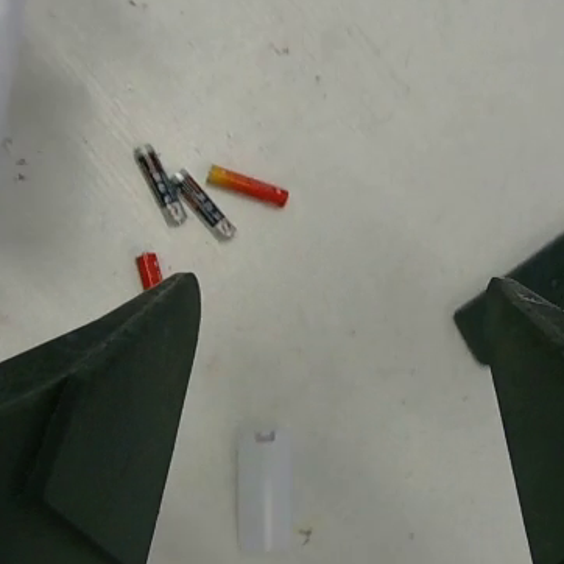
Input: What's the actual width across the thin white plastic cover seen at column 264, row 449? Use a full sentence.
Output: The estimated width of the thin white plastic cover seen at column 264, row 449 is 0.028 m.
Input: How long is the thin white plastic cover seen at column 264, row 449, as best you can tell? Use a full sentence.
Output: End to end, the thin white plastic cover seen at column 264, row 449 spans about 0.060 m.
